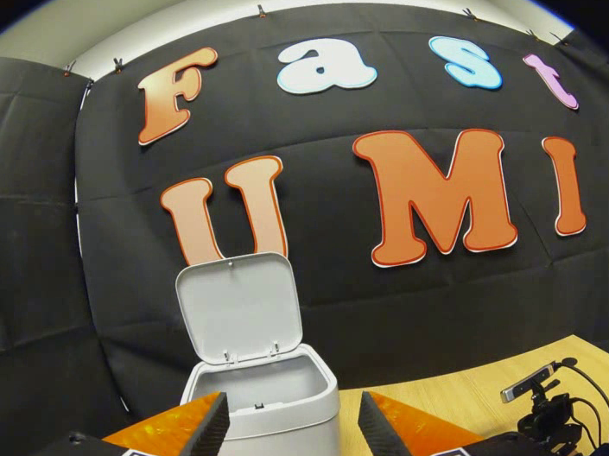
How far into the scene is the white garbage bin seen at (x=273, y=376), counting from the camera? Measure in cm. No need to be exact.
Around 50 cm
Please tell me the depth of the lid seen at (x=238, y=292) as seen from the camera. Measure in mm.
Around 467 mm
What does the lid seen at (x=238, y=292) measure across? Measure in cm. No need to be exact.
Around 21 cm
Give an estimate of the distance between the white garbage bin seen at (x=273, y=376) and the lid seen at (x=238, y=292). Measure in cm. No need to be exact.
Around 20 cm
